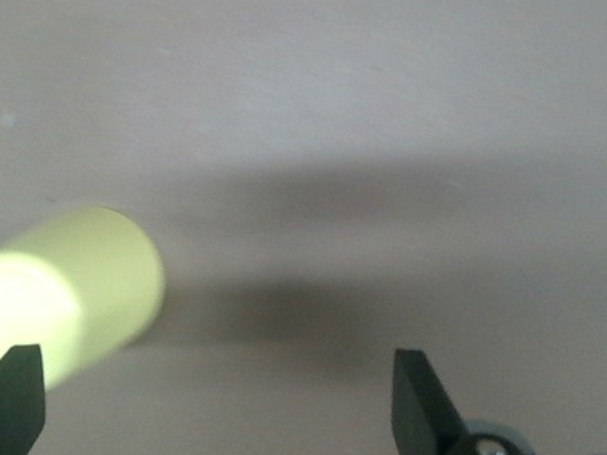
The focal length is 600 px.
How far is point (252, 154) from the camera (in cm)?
30.2
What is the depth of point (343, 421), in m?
0.30
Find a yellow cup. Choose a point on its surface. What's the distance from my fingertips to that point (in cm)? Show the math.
Where the fingertips would meet: pixel (224, 363), depth ~ 16.4 cm
Yellow cup: pixel (53, 297), depth ~ 22.7 cm
Forward = object depth - fingertip depth = 22.7 - 16.4 = 6.3 cm
Right of the fingertips ~ -7.0 cm
Down from the fingertips ~ -0.2 cm
Total distance = sqrt(forward**2 + right**2 + down**2) = sqrt(6.3**2 + (-7.0)**2 + (-0.2)**2) = 9.4 cm
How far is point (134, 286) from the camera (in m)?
0.27
